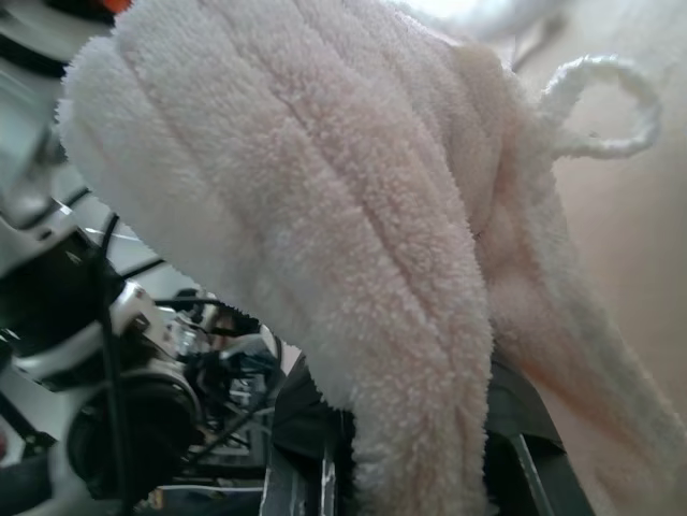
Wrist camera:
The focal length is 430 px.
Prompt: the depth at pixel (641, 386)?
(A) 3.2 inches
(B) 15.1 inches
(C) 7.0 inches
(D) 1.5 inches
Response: A

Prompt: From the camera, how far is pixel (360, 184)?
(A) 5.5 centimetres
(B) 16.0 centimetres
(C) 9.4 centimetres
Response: A

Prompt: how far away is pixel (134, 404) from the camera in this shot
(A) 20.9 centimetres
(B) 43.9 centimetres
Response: A

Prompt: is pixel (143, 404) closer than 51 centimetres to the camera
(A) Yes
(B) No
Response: A

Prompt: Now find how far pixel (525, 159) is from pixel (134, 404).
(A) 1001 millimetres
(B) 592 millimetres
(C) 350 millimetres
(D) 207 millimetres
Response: D

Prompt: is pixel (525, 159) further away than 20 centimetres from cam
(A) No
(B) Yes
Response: A

